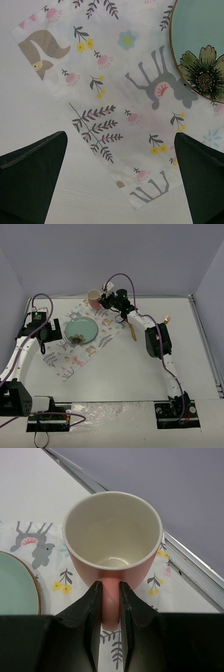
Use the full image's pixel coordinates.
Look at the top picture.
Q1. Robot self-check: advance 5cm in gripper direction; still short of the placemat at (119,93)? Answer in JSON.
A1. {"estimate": true}

